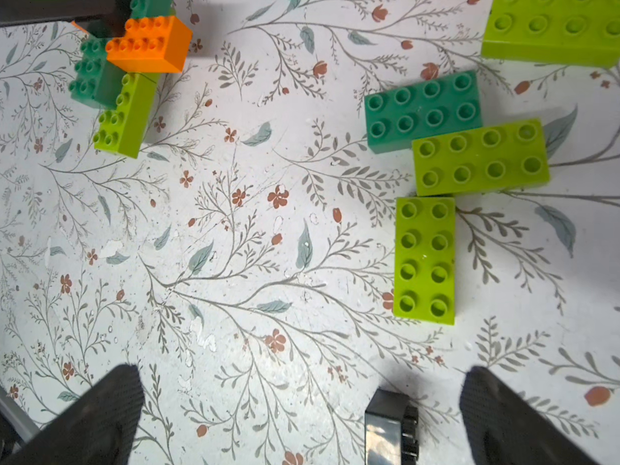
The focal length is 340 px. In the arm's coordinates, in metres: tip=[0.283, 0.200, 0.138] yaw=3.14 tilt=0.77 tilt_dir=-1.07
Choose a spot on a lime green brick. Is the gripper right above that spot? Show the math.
Lime green brick: at (423, 301)
Going straight down, the gripper lands at: (390, 322)
Offset right in the image ≈ 0.023 m
Offset up in the image ≈ 0.014 m
Image right, in the arm's axes = (cos(yaw), sin(yaw)) = (cos(3.14), sin(3.14)) = (-1.000, 0.002)
Image up, in the arm's axes = (-sin(yaw), cos(yaw)) = (-0.002, -1.000)
Move = offset right × image right + offset up × image up = 0.023 × (-1.000, 0.002) + 0.014 × (-0.002, -1.000) = (-0.023, -0.014) m
Target = tip + move = (0.283, 0.200) + (-0.023, -0.014) = (0.260, 0.186) m
Distance to move = √((-0.023)² + (-0.014)²) = 0.027 m
Lined up (within 0.02 m)? 0.027 ≥ 0.02, so no
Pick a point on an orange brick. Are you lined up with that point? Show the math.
Orange brick: at (151, 48)
Going straight down, the gripper lands at: (390, 322)
Offset right in the image ≈ -0.150 m
Offset up in the image ≈ 0.176 m
Image right, in the arm's axes = (cos(yaw), sin(yaw)) = (cos(3.14), sin(3.14)) = (-1.000, 0.002)
Image up, in the arm's axes = (-sin(yaw), cos(yaw)) = (-0.002, -1.000)
Move = offset right × image right + offset up × image up = -0.150 × (-1.000, 0.002) + 0.176 × (-0.002, -1.000) = (0.150, -0.176) m
Target = tip + move = (0.283, 0.200) + (0.150, -0.176) = (0.433, 0.024) m
Distance to move = √(0.150² + (-0.176)²) = 0.231 m
Lined up (within 0.02 m)? 0.231 ≥ 0.02, so no
